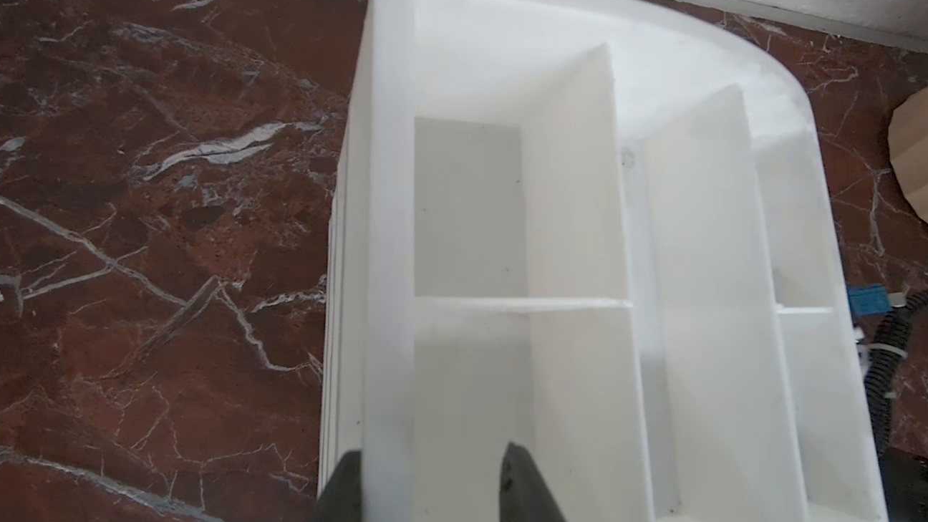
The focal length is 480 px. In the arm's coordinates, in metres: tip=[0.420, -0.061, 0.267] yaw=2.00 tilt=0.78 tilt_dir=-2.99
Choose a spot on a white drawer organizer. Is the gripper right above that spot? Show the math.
White drawer organizer: at (646, 236)
Going straight down, the gripper lands at: (340, 384)
Gap right in the picture ~ 0.096 m
Gap up in the picture ~ 0.059 m
Picture right, in the arm's axes = (cos(yaw), sin(yaw)) = (cos(2.00), sin(2.00)) = (-0.416, 0.909)
Picture up, in the arm's axes = (-sin(yaw), cos(yaw)) = (-0.909, -0.416)
Move = gap right * picture right + gap up * picture up = 0.096 * (-0.416, 0.909) + 0.059 * (-0.909, -0.416) = (-0.094, 0.063) m
New position = tip + move = (0.420, -0.061) + (-0.094, 0.063) = (0.326, 0.002) m
Distance to move = sqrt((-0.094)**2 + 0.063**2) = 0.113 m
Lined up (within 0.02 m)? 0.113 >= 0.02, so no
